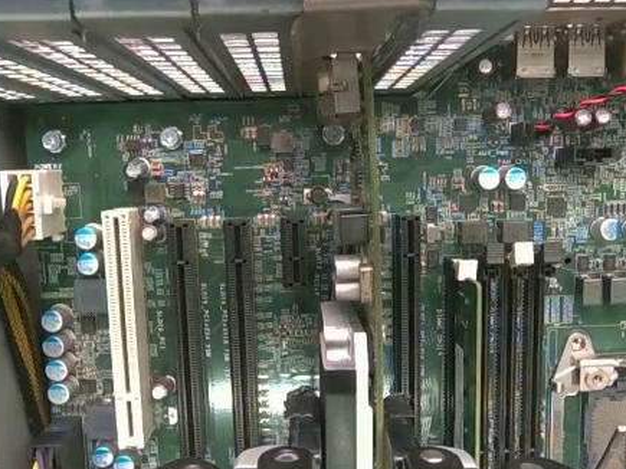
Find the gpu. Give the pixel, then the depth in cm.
column 350, row 371, 13.4 cm
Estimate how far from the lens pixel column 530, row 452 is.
21.9 cm
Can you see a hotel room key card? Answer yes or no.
No
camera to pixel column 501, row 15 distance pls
10.0 cm
